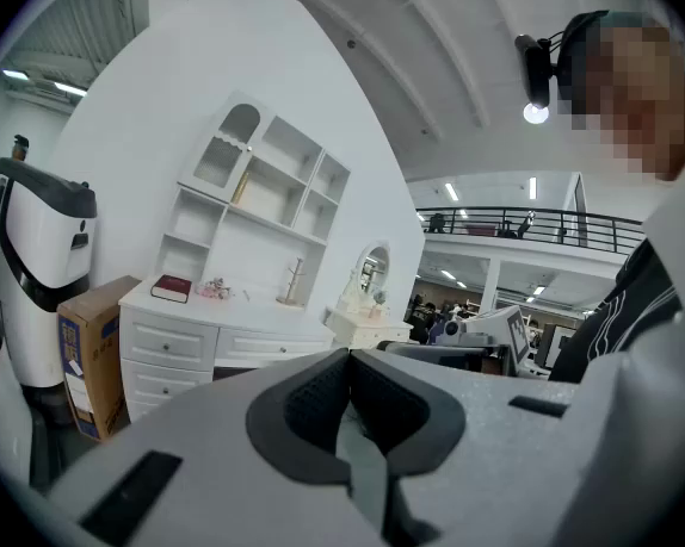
1. Estimate how far from the lens the spot at (444, 248) is. Measure in m.
4.15
2. How far is the spot at (436, 269) from me, looking through this camera? Measure in m.
5.25
3. Please report the distance between the lens and the spot at (480, 137). Measure in m.
3.18
4. Depth check: is the spot at (442, 157) in front of the spot at (327, 167) from the camera's point of view? Yes or no?
no
